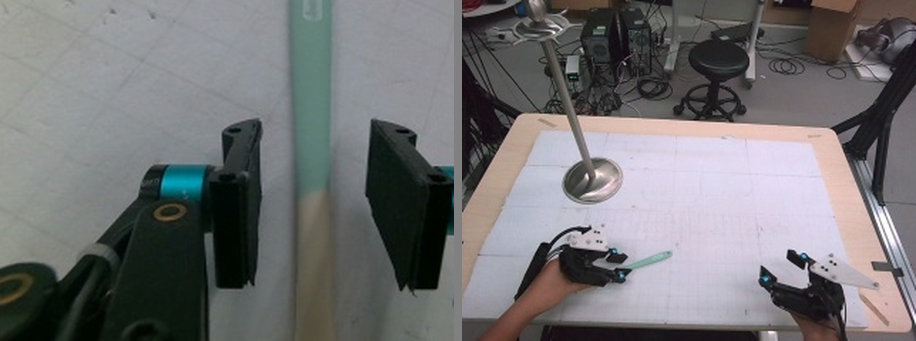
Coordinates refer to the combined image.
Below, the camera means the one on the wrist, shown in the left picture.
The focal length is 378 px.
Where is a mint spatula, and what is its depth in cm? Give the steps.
Position in the image: (311, 82)
Edge pixels: (293, 141), (329, 140)
Apparent size = sqrt((329 - 293)^2 + (141 - 140)^2) = 36 px
True size ≈ 1.1 cm
Depth = focal length * true size / apparent size = 378 * 1.1 / 36 = 11.6 cm
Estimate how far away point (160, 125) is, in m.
0.118
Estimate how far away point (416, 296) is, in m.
0.104
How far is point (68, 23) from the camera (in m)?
0.131
